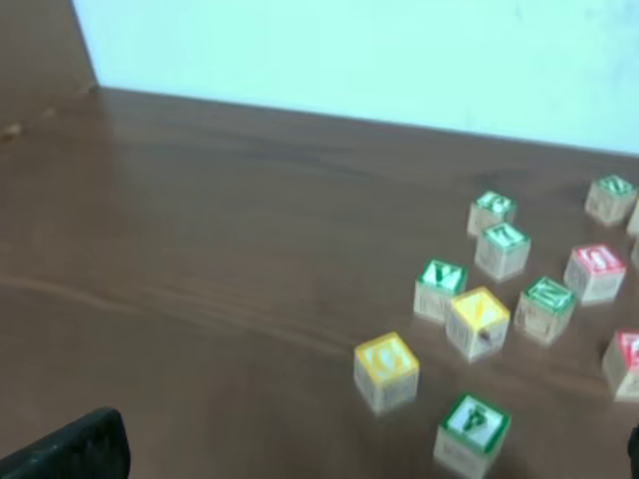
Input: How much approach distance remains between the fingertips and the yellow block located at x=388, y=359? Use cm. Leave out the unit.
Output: 18.3
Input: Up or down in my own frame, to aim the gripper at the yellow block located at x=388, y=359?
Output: down
